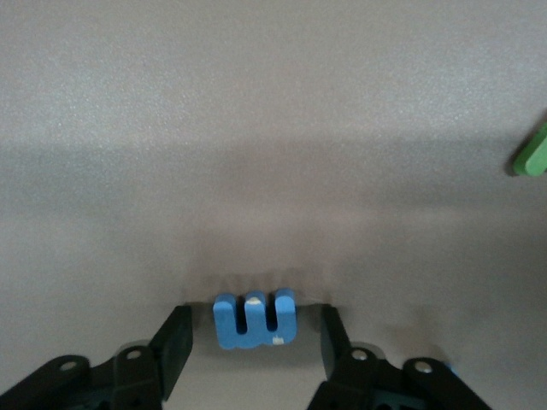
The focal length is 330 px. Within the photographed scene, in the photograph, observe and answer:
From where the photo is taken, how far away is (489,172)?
139 mm

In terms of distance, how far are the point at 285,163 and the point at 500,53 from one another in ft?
0.312

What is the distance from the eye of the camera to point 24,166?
14.2cm

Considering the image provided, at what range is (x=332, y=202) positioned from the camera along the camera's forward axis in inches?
5.62

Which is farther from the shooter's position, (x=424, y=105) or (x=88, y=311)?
(x=88, y=311)

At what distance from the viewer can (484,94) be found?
13.3 cm

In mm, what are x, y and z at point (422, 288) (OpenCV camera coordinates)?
(67, 36, 150)

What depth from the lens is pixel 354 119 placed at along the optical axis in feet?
0.445

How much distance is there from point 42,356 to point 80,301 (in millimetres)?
37

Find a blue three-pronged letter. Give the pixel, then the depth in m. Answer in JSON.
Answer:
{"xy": [255, 320], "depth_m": 0.146}

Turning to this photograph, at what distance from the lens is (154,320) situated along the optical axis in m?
0.156

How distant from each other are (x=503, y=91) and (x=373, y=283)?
0.314ft

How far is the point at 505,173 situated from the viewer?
13.9 cm

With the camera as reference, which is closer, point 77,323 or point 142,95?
point 142,95

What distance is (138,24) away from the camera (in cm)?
13.0

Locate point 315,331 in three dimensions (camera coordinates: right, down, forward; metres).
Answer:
(0.019, 0.058, 0.155)

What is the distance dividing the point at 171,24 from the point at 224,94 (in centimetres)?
3.3
